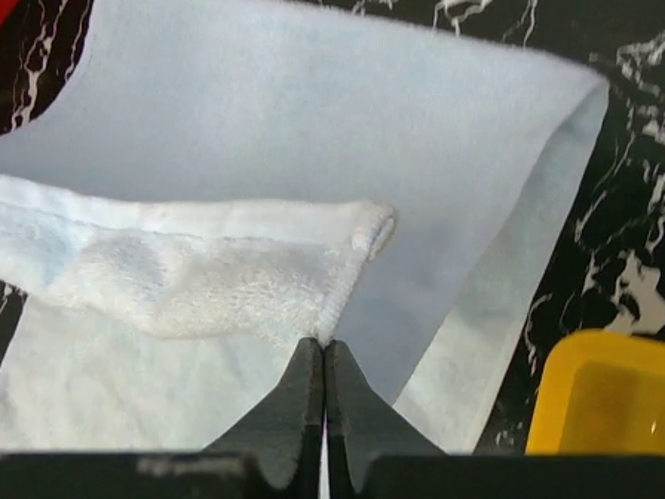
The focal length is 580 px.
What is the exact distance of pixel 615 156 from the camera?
0.292 m

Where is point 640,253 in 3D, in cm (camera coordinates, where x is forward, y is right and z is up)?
(27.9, 14.9, -0.2)

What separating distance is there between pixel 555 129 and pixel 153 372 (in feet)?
0.906

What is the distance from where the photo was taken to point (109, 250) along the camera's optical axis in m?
0.220

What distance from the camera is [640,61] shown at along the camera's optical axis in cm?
29.5

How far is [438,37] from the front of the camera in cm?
33.5

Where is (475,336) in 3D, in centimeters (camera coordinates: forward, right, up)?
(30.1, 7.4, -4.5)

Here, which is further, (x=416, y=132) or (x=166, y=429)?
(x=166, y=429)

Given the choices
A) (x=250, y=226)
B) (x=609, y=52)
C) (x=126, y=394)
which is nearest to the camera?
(x=250, y=226)

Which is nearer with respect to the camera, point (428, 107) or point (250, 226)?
point (250, 226)

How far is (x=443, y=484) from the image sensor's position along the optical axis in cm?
3.3

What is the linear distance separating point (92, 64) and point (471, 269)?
0.308 m

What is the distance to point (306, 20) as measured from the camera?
1.215 ft

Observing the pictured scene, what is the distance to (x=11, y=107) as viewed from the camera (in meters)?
0.463

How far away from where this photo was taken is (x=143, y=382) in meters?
0.370

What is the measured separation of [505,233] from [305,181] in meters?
0.116

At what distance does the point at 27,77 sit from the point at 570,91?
1.318 feet

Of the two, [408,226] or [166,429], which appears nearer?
[408,226]

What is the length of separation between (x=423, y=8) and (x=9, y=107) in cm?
33.4

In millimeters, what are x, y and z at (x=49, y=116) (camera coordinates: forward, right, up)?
(420, -204, 95)

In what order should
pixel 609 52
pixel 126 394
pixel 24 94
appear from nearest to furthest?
1. pixel 609 52
2. pixel 126 394
3. pixel 24 94

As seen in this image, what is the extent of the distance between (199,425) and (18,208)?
17.3cm

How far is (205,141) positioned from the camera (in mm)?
374
